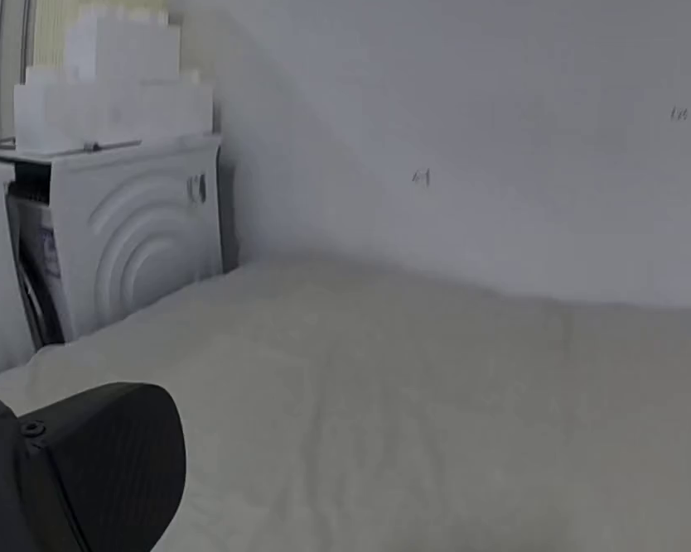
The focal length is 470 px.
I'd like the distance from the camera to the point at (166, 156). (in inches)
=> Roughly 45.3in.
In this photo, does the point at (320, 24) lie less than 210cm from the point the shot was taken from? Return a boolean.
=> True
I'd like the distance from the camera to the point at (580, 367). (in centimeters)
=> Close to 76.6cm.
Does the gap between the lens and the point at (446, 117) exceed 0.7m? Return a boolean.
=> True
